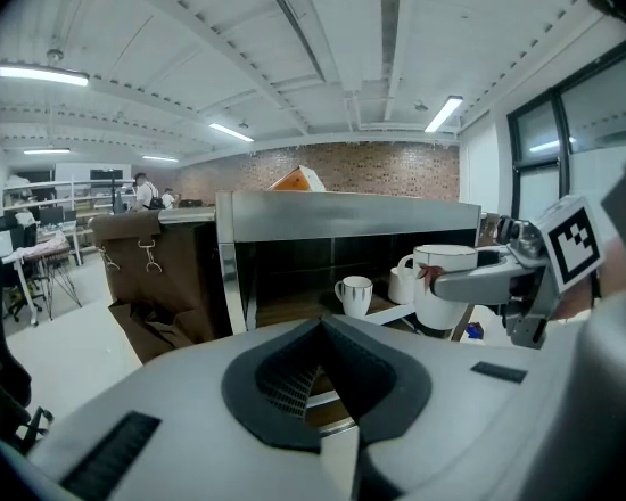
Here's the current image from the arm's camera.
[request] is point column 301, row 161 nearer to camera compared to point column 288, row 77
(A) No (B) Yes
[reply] (A)
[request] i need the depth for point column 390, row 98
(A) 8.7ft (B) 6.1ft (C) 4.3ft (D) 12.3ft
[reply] (B)
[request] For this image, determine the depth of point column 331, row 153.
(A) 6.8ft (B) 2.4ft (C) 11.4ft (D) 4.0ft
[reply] (C)
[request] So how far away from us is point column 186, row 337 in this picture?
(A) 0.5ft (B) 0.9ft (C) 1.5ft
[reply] (B)
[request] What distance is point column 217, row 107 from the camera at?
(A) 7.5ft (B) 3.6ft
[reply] (A)
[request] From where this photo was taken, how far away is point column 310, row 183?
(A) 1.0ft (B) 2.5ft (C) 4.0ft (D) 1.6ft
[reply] (A)
